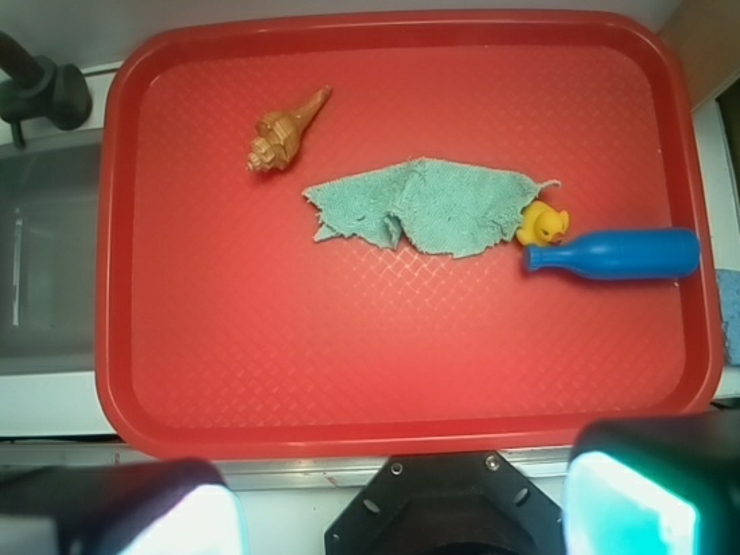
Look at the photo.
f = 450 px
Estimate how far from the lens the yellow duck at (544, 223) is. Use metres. 0.291 metres
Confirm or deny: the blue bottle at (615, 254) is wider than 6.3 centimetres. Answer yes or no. No
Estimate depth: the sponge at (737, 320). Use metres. 0.291 metres
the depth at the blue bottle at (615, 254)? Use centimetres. 28.2 centimetres
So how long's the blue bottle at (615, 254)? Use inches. 4.7 inches
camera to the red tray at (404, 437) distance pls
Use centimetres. 27.9 centimetres
